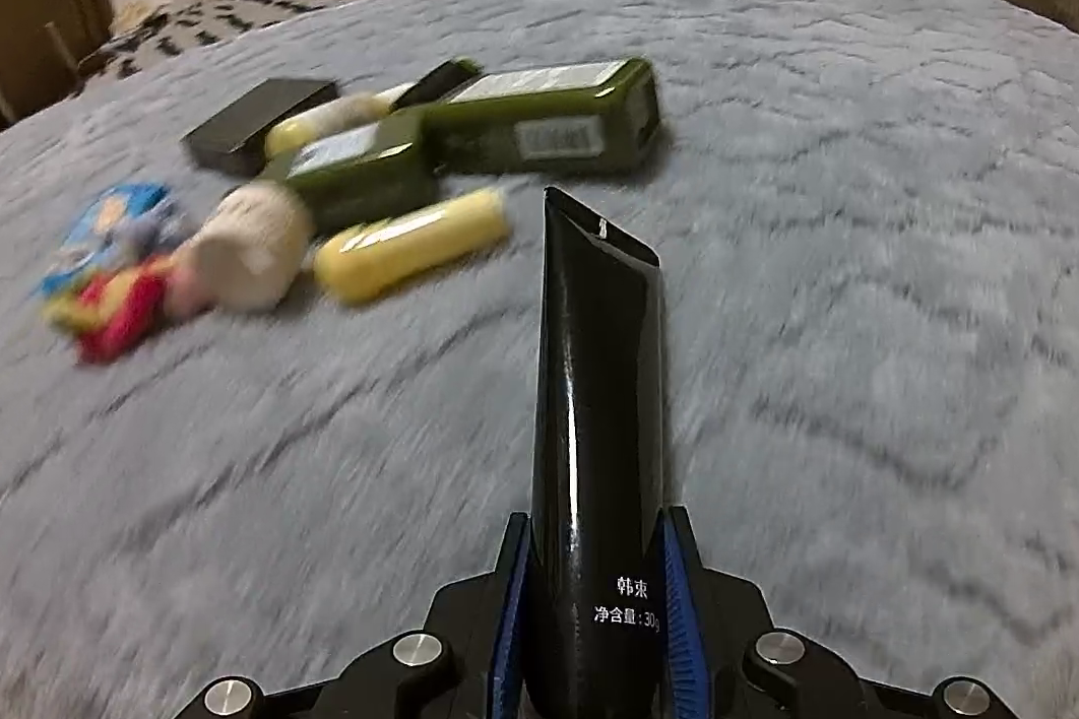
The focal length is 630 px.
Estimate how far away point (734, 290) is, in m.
0.166
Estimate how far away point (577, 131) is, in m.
0.195
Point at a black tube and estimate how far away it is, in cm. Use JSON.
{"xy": [593, 608], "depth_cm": 9.6}
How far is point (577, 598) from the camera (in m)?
0.097
